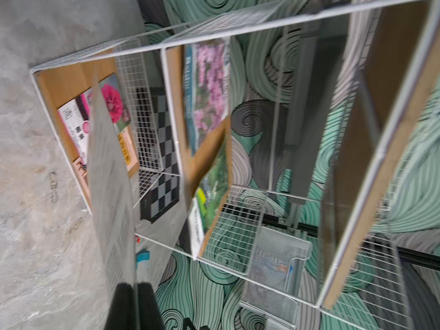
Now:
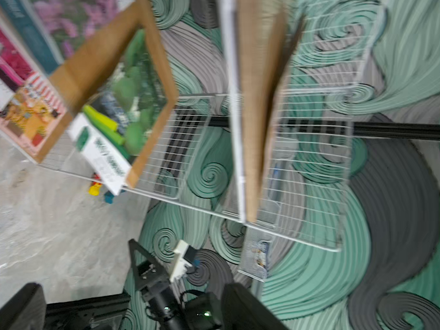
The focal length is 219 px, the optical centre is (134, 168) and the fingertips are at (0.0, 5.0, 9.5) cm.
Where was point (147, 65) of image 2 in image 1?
[224, 158]
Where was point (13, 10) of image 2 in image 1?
[187, 113]
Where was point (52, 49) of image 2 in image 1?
[196, 140]
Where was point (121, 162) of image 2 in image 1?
[200, 231]
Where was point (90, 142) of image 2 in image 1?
[193, 210]
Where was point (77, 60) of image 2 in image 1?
[200, 148]
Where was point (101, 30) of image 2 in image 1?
[213, 130]
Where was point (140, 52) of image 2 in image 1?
[224, 148]
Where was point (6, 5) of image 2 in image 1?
[186, 110]
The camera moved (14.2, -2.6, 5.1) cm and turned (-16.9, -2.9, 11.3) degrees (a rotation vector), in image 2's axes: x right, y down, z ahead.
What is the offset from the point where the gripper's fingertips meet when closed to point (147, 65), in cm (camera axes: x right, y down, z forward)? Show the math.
In image 1: (224, 158)
Lens distortion: small
With the camera's turn undone = (224, 158) rotated by (16.9, 2.9, -11.3) degrees = (234, 69)
Parallax in x = 234 − 147 = 87 px
Pixels from centre = 234 − 134 = 100 px
Depth = (focal length × move right − pixels from centre × move ahead) ÷ parallax = (219 × 14.2 − 100 × 5.1) ÷ 87 = (3109.8 − 510) ÷ 87 = 2599.8 ÷ 87 = 29.9 cm
Right of the camera ≈ 1.8 cm
Down from the camera ≈ -13.2 cm
From the fingertips = (right, down, depth) − fingertips = (1.8, -13.2, 29.9) − (0.0, 5.0, 9.5) = (1.8, -18.2, 20.4) cm
Between the fingers? no
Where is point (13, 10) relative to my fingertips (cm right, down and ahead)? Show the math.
In image 1: (187, 113)
Lens distortion: small
With the camera's turn undone = (187, 113) rotated by (16.9, 2.9, -11.3) degrees = (186, 23)
Parallax in x = 186 − 13 = 173 px
Pixels from centre = 186 − 134 = 52 px
Depth = (focal length × move right − pixels from centre × move ahead) ÷ parallax = (219 × 14.2 − 52 × 5.1) ÷ 173 = (3109.8 − 265.2) ÷ 173 = 2844.6 ÷ 173 = 16.4 cm
Right of the camera ≈ -9.1 cm
Down from the camera ≈ -11.1 cm
From the fingertips = (right, down, depth) − fingertips = (-9.1, -11.1, 16.4) − (0.0, 5.0, 9.5) = (-9.1, -16.1, 6.9) cm
Between the fingers? no
